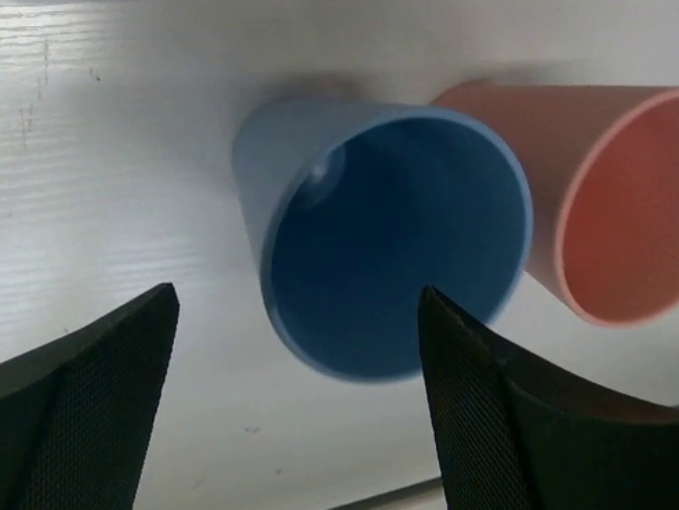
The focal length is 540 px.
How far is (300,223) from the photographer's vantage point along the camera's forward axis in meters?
0.269

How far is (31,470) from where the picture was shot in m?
0.073

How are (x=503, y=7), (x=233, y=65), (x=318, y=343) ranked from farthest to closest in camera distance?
(x=503, y=7)
(x=233, y=65)
(x=318, y=343)

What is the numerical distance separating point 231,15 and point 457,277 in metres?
0.149

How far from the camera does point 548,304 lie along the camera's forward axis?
37.1cm

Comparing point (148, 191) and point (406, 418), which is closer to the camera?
point (148, 191)

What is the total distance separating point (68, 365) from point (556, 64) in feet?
0.974

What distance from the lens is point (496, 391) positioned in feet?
0.278

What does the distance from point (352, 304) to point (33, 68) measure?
0.162m

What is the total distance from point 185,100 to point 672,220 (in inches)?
8.35

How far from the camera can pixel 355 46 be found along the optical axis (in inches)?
10.12

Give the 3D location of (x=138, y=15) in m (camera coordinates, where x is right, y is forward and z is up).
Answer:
(-0.085, 0.220, 0.101)

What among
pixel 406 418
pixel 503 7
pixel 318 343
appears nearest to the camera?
pixel 318 343

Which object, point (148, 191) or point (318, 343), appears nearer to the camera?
point (318, 343)

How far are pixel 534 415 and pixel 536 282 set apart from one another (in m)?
0.307

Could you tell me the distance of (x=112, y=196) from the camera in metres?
0.245

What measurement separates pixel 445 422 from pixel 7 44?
0.709ft

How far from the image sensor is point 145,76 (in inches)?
9.06

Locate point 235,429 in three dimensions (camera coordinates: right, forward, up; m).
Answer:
(-0.062, 0.320, -0.102)

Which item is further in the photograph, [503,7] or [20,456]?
[503,7]

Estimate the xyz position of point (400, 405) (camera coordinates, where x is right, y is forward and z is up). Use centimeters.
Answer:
(4.0, 35.9, -9.8)

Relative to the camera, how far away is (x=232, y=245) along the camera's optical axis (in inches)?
10.83

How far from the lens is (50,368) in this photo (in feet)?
0.283
